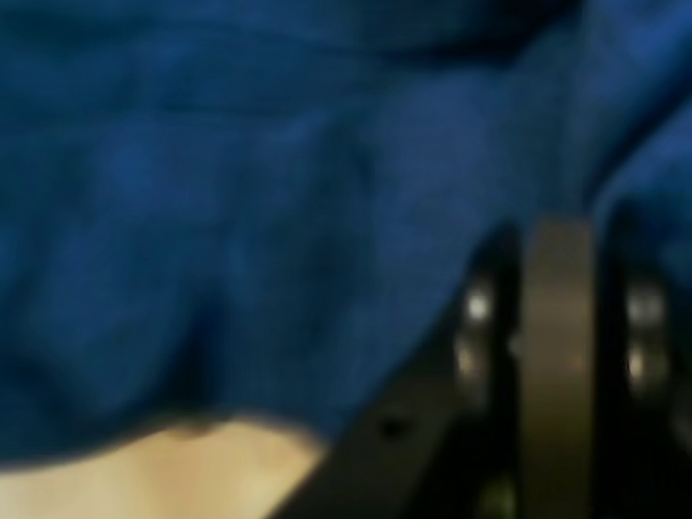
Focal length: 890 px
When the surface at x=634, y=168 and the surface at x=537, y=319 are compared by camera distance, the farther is the surface at x=634, y=168.
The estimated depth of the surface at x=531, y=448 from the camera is 89 millimeters.
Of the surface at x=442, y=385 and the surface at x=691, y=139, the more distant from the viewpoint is the surface at x=691, y=139.
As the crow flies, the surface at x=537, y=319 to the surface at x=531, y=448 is 14 millimeters.
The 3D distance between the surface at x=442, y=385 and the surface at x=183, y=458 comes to 112 millimeters.
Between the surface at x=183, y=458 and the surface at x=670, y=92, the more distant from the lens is the surface at x=183, y=458.
